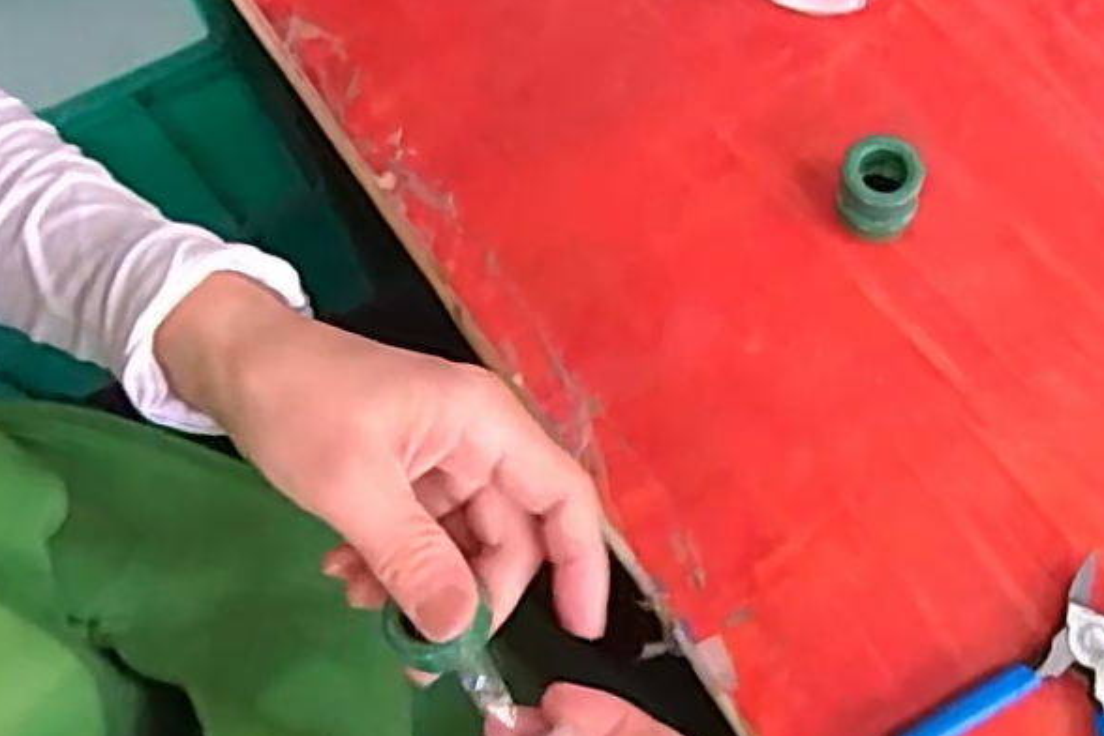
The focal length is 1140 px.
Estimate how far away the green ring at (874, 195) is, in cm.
44.3
